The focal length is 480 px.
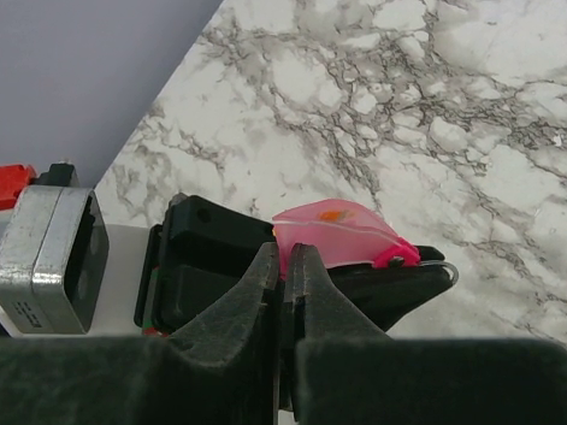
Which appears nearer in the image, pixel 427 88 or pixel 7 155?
pixel 427 88

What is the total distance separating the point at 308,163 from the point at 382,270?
0.855 ft

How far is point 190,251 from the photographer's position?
0.683ft

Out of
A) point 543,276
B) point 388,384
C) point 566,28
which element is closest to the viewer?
point 388,384

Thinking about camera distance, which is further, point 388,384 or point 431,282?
point 431,282

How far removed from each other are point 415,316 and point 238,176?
238 millimetres

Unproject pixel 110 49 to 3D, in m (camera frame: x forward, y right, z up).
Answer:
(0.607, -0.220, 0.207)

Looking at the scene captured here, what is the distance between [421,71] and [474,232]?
6.28 inches

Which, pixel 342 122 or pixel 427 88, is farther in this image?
pixel 342 122

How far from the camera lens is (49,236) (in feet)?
0.523

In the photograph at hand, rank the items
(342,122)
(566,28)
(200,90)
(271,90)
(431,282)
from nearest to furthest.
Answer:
1. (431,282)
2. (566,28)
3. (342,122)
4. (271,90)
5. (200,90)

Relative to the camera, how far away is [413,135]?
40.4 centimetres

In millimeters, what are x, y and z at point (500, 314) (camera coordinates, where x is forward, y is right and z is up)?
(324, 151, -72)

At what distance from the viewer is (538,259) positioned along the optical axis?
321mm

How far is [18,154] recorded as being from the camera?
1.990 feet

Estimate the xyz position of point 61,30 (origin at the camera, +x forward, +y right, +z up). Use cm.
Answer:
(56.3, -26.2, 21.5)

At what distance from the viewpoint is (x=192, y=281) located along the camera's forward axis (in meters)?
0.191

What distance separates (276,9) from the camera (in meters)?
0.554

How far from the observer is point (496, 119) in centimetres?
36.6

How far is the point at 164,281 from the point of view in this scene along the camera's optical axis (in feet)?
0.638

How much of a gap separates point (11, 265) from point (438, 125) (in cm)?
33.6

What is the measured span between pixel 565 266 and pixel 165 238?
0.264 metres

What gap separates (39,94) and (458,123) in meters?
0.491
